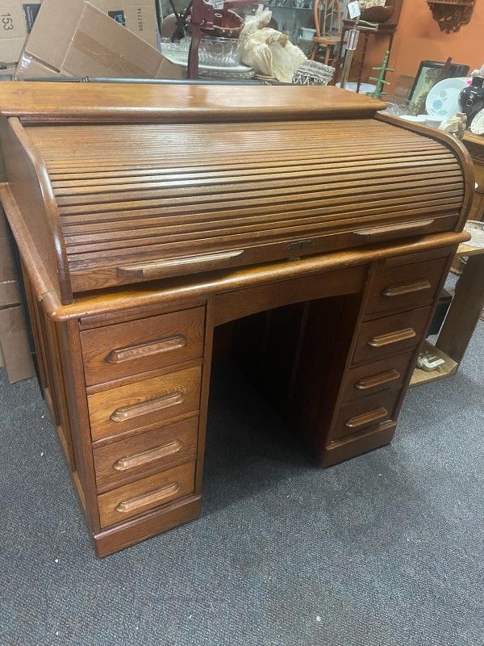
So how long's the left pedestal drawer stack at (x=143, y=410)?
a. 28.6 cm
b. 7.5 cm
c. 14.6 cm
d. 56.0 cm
d
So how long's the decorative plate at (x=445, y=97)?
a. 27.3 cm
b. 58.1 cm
a
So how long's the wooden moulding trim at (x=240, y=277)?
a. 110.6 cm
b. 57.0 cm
a
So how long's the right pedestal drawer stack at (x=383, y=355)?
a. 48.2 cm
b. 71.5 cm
b
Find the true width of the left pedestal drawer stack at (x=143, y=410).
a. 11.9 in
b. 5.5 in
a
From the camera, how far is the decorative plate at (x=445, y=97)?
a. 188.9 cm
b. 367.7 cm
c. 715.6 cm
b
